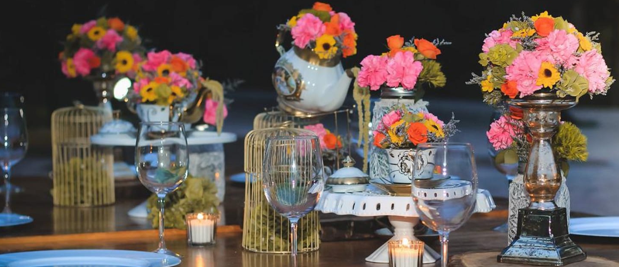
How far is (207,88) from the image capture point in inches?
182

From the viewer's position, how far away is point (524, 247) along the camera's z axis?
2.39 m

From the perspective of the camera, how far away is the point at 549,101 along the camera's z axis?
7.71 ft

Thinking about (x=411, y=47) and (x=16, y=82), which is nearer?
(x=411, y=47)

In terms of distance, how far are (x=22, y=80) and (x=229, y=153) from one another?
192cm

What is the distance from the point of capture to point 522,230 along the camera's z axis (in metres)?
2.42

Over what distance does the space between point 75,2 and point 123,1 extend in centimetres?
39

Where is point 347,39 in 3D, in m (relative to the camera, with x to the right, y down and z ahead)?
(0.13, -0.32, 3.54)

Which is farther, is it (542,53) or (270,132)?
(270,132)

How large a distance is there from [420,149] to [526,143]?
0.94 m

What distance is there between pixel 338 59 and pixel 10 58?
553cm

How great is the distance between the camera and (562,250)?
237cm

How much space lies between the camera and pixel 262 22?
872cm

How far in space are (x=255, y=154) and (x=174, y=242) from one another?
1.53 ft

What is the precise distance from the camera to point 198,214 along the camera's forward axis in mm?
3269

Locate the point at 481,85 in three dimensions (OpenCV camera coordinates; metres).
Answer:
(0.41, -0.11, 2.47)

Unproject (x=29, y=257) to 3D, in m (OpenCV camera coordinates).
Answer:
(-0.67, 0.30, 2.53)

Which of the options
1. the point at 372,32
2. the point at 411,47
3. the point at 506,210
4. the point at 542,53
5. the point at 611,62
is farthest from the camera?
the point at 611,62

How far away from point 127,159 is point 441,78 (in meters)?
2.81

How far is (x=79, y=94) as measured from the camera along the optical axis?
9014mm

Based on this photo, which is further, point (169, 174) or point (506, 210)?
point (506, 210)

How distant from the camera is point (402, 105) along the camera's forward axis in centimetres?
278

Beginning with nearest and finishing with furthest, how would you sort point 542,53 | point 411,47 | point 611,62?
point 542,53 → point 411,47 → point 611,62
